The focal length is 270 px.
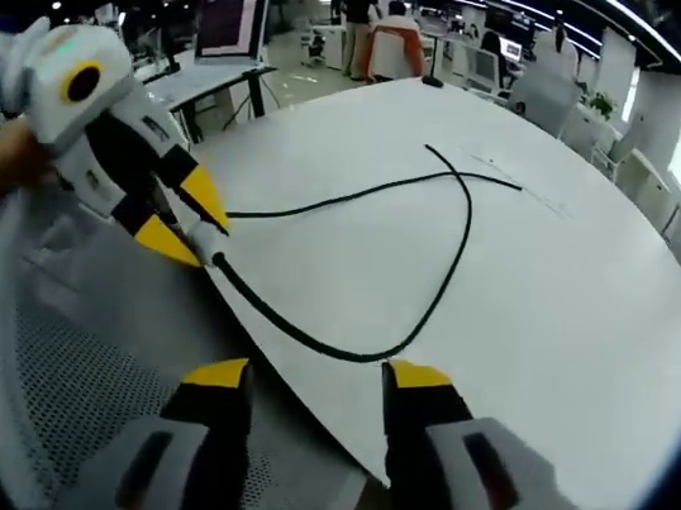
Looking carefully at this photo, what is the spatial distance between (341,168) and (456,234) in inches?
9.10

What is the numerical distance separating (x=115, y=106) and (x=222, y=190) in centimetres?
31.4

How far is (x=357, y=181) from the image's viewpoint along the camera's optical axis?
0.44 metres

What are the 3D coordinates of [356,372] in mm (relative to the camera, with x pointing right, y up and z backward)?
(17, -119, -252)

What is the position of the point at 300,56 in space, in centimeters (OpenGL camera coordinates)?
(-69.6, 380.6, -405.2)

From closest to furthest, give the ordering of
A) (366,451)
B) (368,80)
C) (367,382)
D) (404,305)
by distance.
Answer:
(366,451)
(367,382)
(404,305)
(368,80)

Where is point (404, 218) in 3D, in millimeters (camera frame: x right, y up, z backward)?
(96, 55, -391)

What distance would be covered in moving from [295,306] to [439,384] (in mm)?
229

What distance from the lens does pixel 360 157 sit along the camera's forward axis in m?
0.49

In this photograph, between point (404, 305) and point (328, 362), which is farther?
point (404, 305)

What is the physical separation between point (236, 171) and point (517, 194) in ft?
1.85

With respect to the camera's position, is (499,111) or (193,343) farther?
(499,111)

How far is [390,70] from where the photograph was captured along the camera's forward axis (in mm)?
2333

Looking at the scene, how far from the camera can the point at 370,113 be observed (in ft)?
2.11

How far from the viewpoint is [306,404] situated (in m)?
0.23

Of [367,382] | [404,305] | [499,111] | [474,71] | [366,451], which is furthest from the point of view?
[474,71]

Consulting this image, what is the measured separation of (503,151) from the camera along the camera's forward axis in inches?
22.62

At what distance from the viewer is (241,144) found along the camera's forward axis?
519 mm

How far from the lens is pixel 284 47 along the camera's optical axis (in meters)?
4.06

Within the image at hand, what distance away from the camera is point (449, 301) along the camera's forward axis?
1.005ft

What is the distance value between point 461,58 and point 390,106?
4.45m

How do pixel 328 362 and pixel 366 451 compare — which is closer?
pixel 366 451

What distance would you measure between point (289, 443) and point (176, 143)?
0.27m
